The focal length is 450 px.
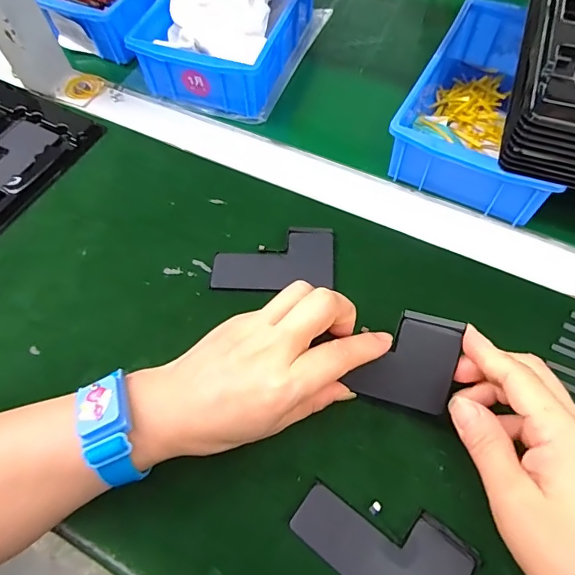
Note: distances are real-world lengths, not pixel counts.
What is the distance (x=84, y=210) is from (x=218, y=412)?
0.246 metres

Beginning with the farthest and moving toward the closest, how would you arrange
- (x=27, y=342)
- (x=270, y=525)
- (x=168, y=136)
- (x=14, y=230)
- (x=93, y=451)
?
(x=168, y=136), (x=14, y=230), (x=27, y=342), (x=270, y=525), (x=93, y=451)

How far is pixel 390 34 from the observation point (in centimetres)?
49.2

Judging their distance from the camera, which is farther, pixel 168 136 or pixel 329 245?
pixel 168 136

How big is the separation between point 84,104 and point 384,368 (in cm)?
39.5

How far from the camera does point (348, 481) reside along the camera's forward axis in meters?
0.288

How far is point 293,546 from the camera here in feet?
0.892

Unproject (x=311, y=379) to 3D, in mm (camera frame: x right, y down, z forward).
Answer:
(13, 49, 246)

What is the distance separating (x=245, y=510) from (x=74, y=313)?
19.3 cm

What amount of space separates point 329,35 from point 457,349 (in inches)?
15.20

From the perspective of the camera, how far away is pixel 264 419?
0.245 m

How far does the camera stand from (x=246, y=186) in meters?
0.405

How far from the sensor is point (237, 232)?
14.79 inches

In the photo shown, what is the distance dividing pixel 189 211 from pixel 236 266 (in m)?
0.073

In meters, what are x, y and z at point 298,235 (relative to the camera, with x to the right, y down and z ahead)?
(0.009, -0.044, 0.369)

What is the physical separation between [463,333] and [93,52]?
1.542ft

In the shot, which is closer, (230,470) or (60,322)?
(230,470)

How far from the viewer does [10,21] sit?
0.378m

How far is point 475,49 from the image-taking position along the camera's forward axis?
0.439 metres

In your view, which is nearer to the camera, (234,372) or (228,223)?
(234,372)

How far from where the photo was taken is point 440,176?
366 mm

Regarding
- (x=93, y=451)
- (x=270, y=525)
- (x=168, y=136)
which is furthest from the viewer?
(x=168, y=136)

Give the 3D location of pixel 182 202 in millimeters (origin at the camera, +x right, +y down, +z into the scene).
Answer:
(-93, -77, 393)
